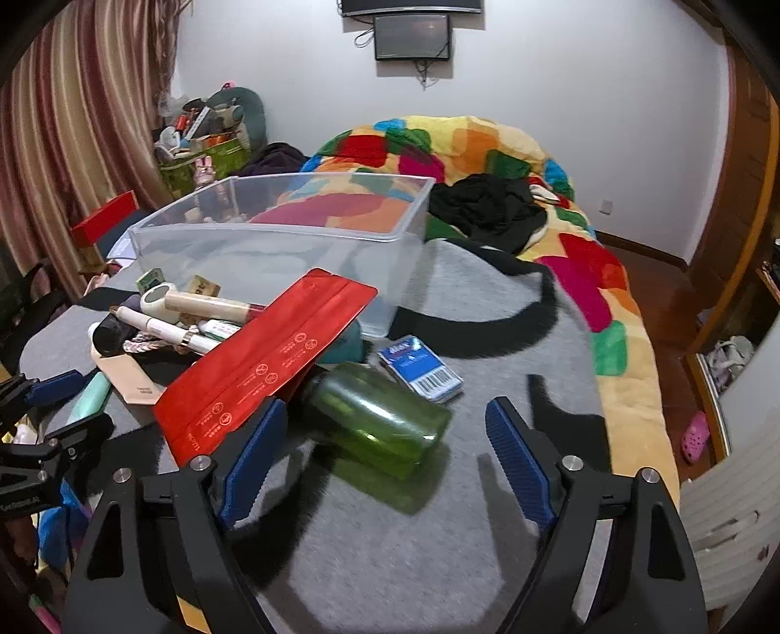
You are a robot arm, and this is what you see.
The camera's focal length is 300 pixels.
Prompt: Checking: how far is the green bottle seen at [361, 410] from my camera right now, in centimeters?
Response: Depth: 12 cm.

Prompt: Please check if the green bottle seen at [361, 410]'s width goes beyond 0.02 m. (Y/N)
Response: Y

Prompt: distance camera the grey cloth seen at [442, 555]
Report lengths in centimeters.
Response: 9 cm, roughly.

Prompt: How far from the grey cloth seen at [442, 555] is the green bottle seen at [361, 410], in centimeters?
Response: Just about 7 cm.

